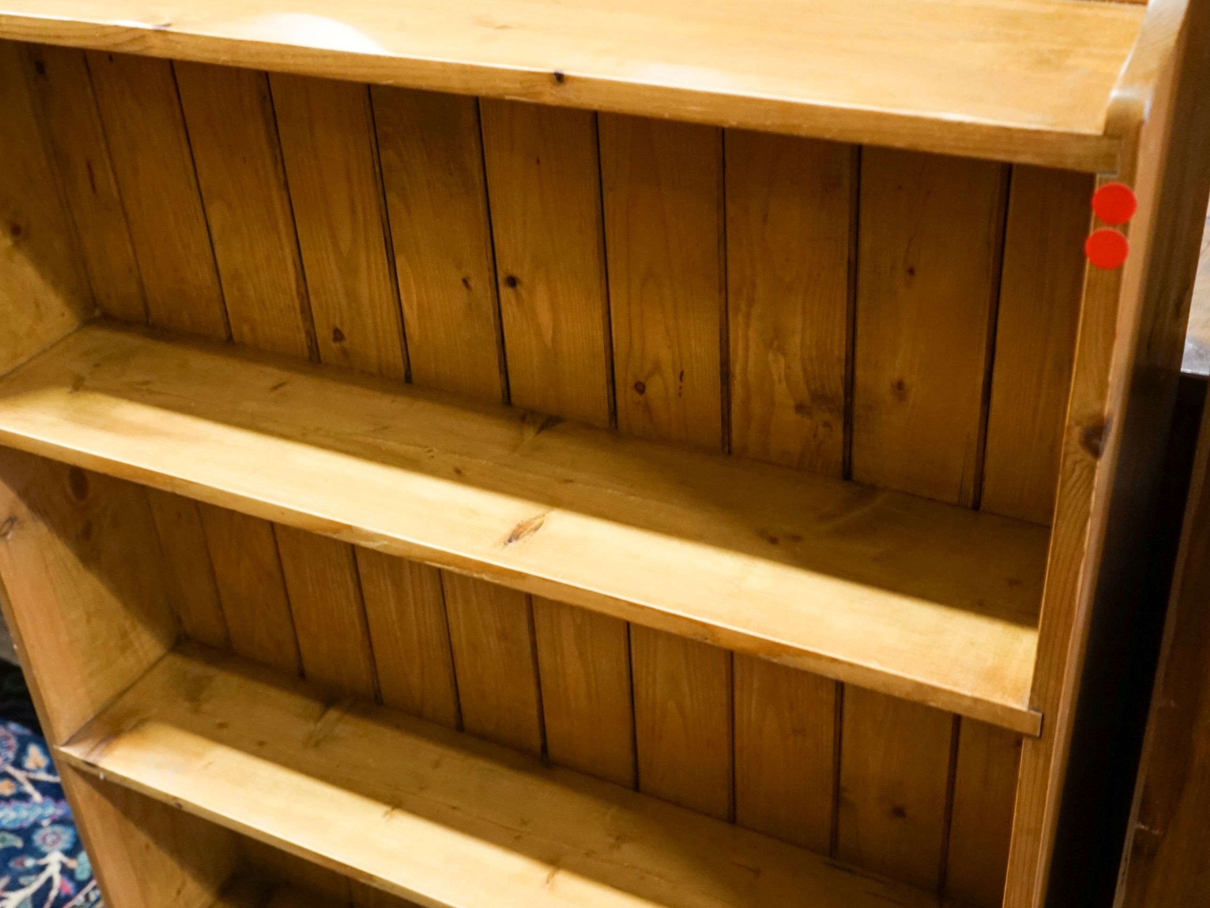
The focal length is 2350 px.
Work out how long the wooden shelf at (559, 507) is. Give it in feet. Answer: Approx. 2.5 feet.
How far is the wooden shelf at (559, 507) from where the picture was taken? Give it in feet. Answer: Approx. 5.5 feet.
